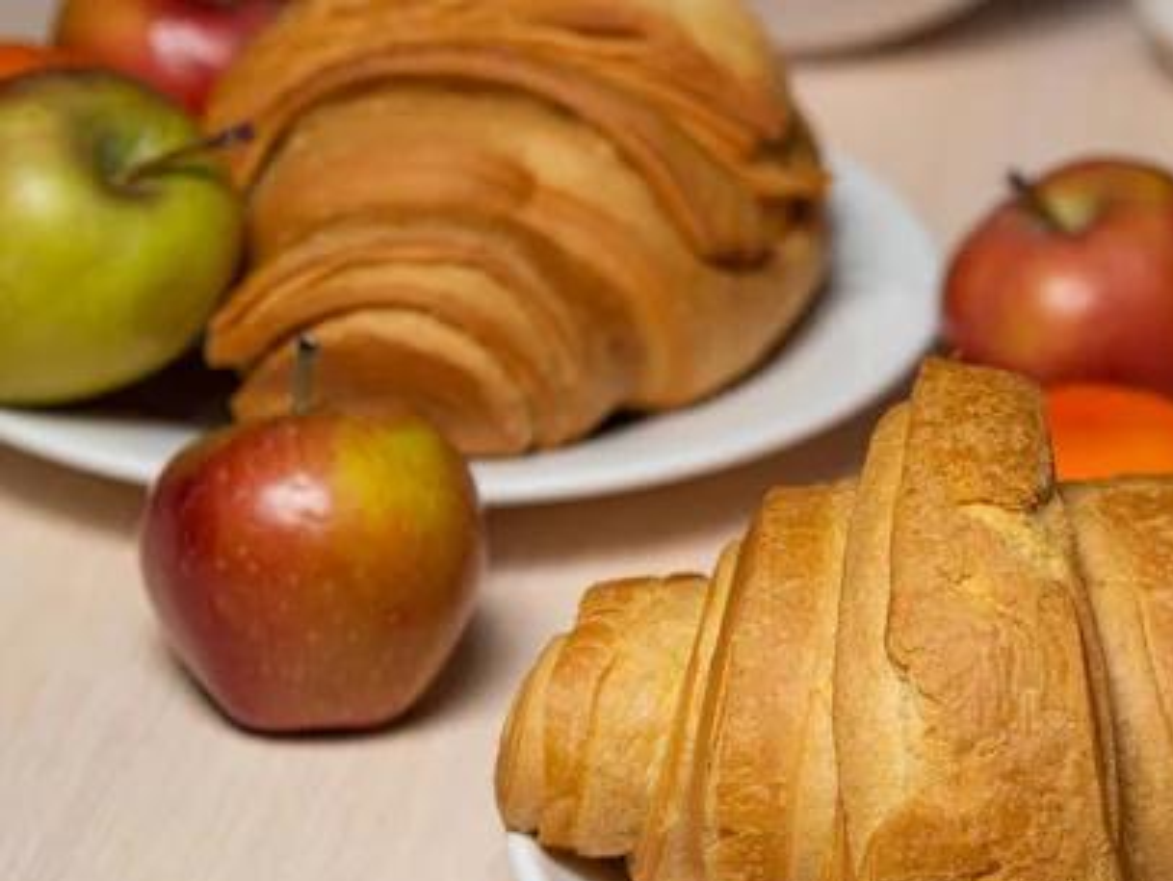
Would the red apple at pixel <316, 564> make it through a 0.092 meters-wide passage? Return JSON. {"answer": true}
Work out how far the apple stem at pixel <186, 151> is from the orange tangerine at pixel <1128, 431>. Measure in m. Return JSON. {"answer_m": 0.196}
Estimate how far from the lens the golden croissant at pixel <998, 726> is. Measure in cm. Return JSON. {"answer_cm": 60.3}
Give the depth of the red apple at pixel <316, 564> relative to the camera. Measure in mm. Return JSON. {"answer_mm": 714}
